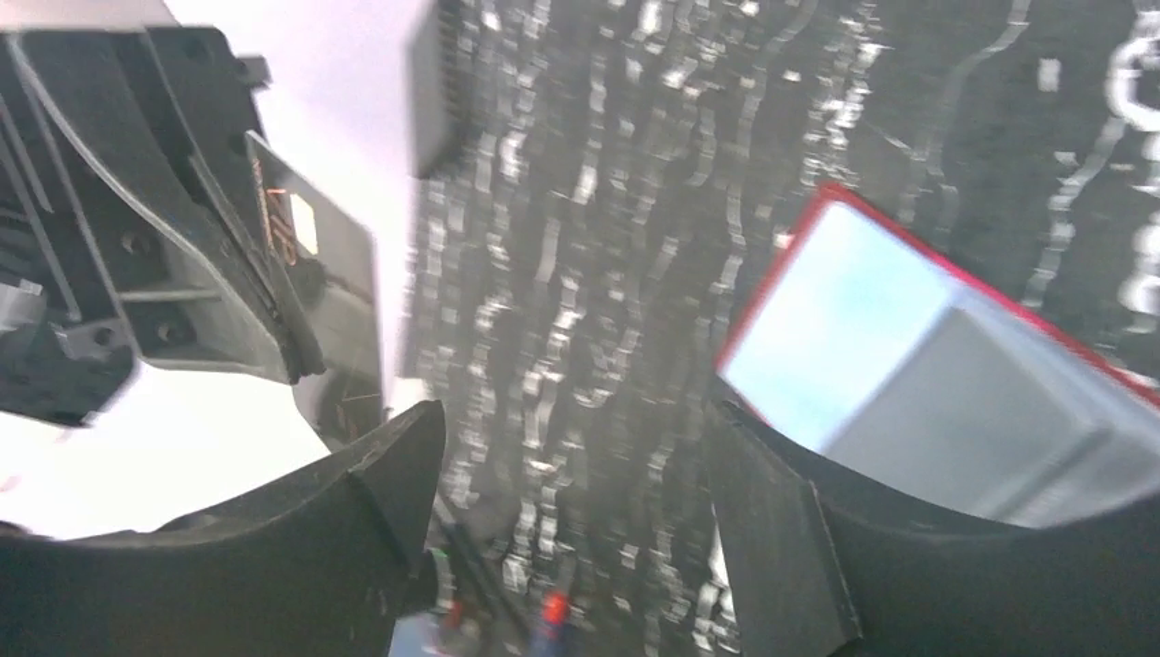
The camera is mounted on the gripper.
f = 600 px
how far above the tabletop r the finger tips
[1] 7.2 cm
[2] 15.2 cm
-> 2
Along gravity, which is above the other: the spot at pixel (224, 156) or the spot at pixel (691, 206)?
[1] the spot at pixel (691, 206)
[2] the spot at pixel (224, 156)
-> 2
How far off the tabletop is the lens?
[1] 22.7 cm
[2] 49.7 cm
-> 1
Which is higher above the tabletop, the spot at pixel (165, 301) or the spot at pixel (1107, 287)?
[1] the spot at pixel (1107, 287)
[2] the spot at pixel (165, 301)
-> 2
